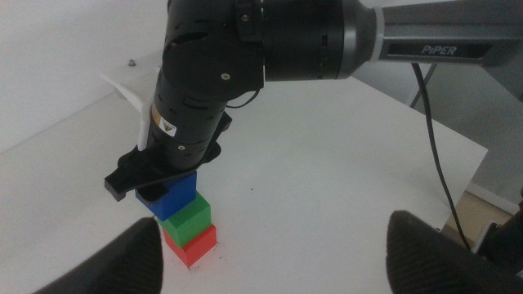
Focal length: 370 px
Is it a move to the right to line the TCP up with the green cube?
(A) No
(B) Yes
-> (A) No
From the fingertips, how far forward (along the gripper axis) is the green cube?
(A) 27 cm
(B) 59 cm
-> (A) 27 cm
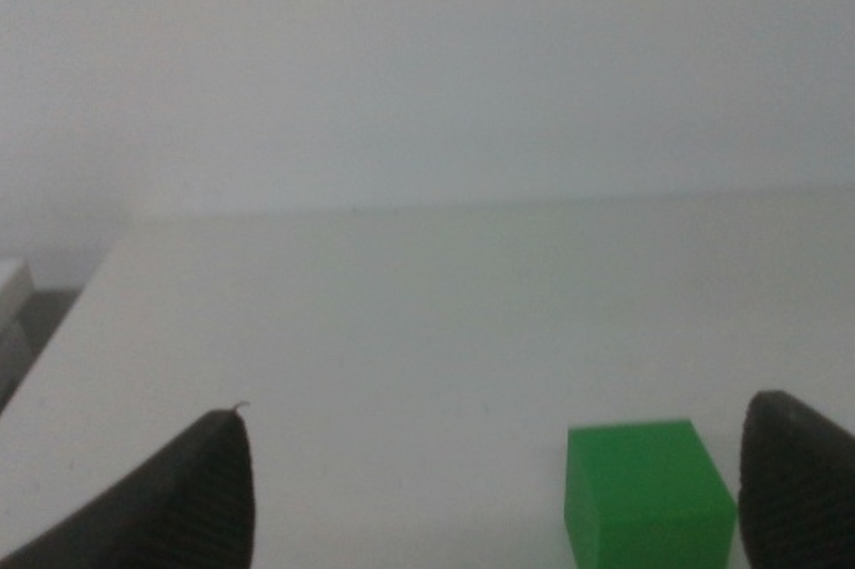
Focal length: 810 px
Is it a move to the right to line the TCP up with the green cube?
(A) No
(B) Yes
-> (B) Yes
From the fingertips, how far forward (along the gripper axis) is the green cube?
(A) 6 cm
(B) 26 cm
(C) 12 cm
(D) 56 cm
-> (C) 12 cm
